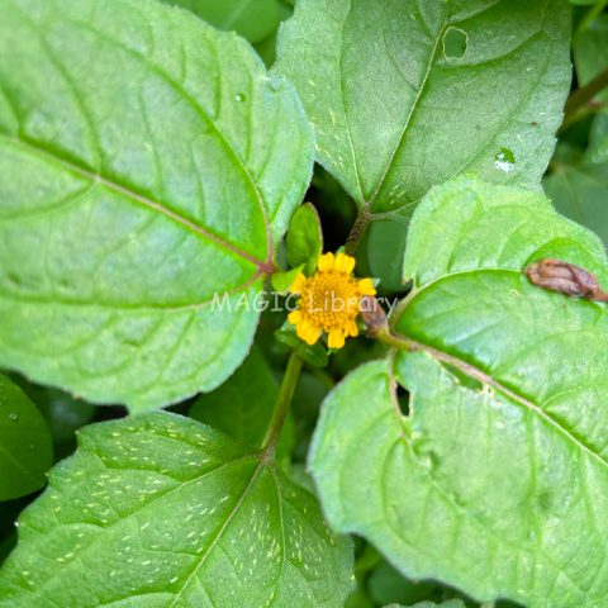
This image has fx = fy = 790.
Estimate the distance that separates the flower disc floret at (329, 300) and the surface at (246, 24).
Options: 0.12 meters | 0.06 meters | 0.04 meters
0.06 meters
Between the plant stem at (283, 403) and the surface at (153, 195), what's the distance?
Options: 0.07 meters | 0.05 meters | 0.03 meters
0.05 meters
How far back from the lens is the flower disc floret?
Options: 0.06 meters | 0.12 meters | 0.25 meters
0.12 meters
